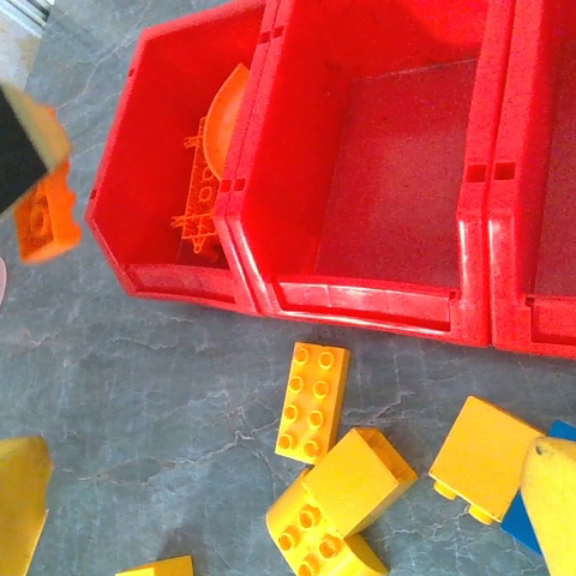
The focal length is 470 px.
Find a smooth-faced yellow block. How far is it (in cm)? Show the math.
Location: (479, 461)
Opposite edges: (463, 499), (508, 414)
Size in the image = √((508 - 463)² + (499 - 414)²) = 96 px
Physical size ≈ 3.9 cm
Distance from the camera = focal length × physical size / size in the image = 470 × 3.9 / 96 = 19.1 cm
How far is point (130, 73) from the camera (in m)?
0.319
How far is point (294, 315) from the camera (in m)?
0.252
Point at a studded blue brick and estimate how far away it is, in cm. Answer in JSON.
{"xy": [516, 522], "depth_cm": 17.7}
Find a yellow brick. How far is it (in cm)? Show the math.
Location: (319, 366)
Opposite edges: (302, 460), (322, 347)
Size in the image = √((322 - 302)² + (460 - 347)²) = 115 px
Physical size ≈ 6.2 cm
Distance from the camera = focal length × physical size / size in the image = 470 × 6.2 / 115 = 25.3 cm
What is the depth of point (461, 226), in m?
0.174
